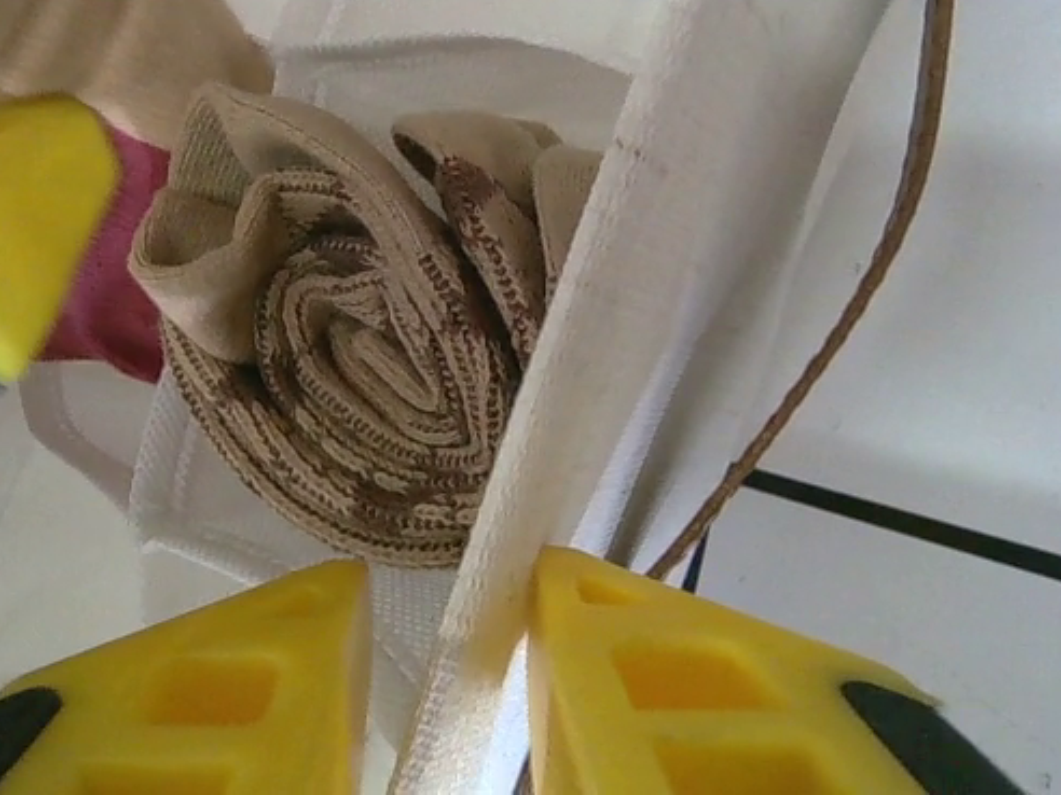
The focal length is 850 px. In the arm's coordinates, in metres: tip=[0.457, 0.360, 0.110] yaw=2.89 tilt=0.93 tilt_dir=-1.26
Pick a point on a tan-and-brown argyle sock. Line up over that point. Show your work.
Tan-and-brown argyle sock: pixel (341, 345)
Going straight down, the gripper lands at: (723, 566)
Error right in the picture ~ -0.021 m
Error up in the picture ~ 0.033 m
Picture right, in the arm's axes = (cos(yaw), sin(yaw)) = (cos(2.89), sin(2.89)) = (-0.969, 0.249)
Picture up, in the arm's axes = (-sin(yaw), cos(yaw)) = (-0.249, -0.969)
Move = error right * picture right + error up * picture up = -0.021 * (-0.969, 0.249) + 0.033 * (-0.249, -0.969) = (0.012, -0.037) m
Target = tip + move = (0.457, 0.360) + (0.012, -0.037) = (0.469, 0.323) m
Length of the move = sqrt(0.012**2 + (-0.037)**2) = 0.039 m
Lined up before the move (within 0.02 m)? 0.039 >= 0.02, so no
